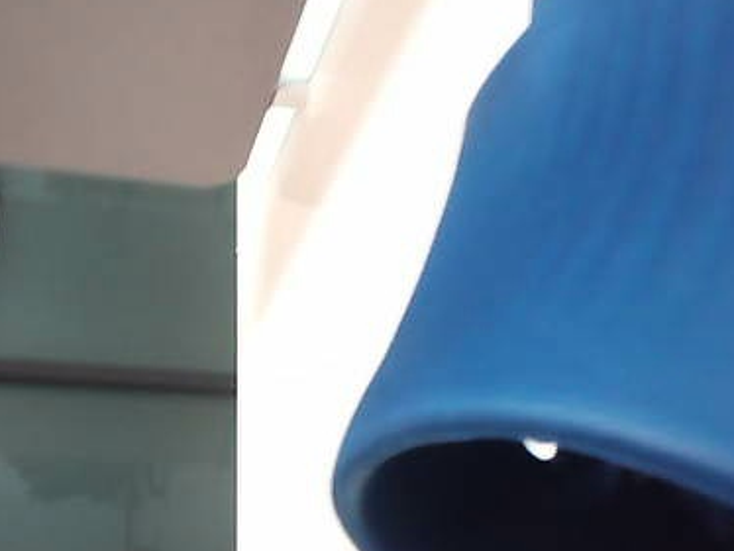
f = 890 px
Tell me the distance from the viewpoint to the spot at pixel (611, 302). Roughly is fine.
The depth is 10 centimeters.
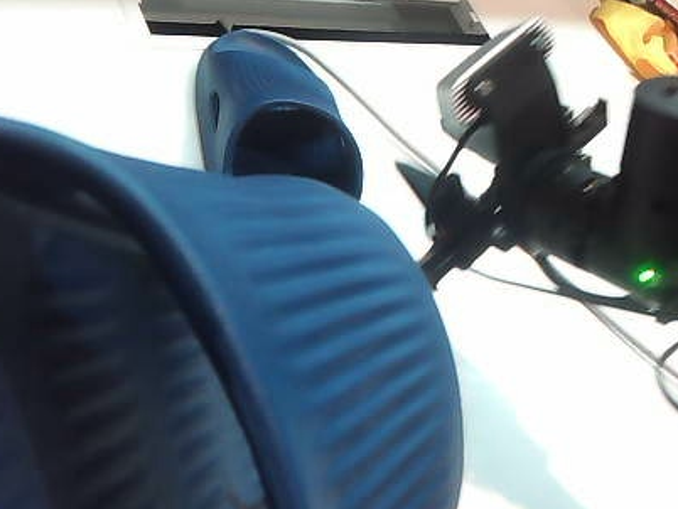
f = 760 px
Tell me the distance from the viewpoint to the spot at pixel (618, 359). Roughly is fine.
The depth is 61 centimeters.
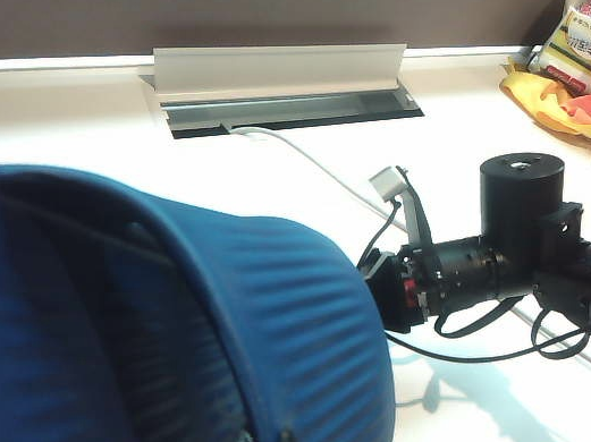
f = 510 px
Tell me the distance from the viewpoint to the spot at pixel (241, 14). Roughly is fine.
The depth is 67 centimeters.
